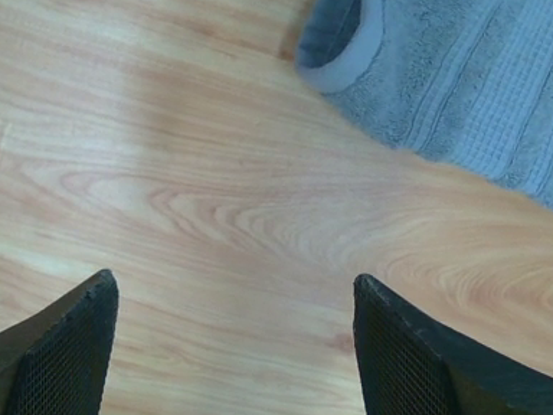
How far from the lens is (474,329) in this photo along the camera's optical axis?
32.3cm

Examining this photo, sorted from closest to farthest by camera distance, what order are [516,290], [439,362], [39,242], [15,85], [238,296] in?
[439,362], [15,85], [39,242], [238,296], [516,290]

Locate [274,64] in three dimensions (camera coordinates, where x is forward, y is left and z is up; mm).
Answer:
(260, 1, 66)

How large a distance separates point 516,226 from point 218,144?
165 mm

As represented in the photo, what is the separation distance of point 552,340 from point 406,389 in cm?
27.2

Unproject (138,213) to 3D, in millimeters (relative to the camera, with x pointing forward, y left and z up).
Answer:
(273, 68, -3)

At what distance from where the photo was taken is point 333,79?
0.791 feet

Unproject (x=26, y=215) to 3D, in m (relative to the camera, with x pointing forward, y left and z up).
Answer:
(0.264, 0.121, -0.004)

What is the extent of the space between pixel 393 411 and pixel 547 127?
0.216 meters

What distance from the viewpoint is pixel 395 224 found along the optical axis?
0.295 metres

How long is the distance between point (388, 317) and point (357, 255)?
0.603 feet

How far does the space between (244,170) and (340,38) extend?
0.248 feet

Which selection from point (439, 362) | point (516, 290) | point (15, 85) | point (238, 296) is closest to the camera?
point (439, 362)

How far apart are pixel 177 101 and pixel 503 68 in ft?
0.504

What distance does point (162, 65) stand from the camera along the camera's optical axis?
0.253 meters

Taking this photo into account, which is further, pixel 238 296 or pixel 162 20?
pixel 238 296

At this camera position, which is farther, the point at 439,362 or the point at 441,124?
the point at 441,124

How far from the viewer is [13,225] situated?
265mm

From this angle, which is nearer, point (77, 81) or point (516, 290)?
point (77, 81)

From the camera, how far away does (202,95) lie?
260 millimetres

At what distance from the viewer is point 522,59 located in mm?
271

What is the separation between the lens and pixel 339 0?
25.1cm

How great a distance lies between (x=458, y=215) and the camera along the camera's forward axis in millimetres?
299
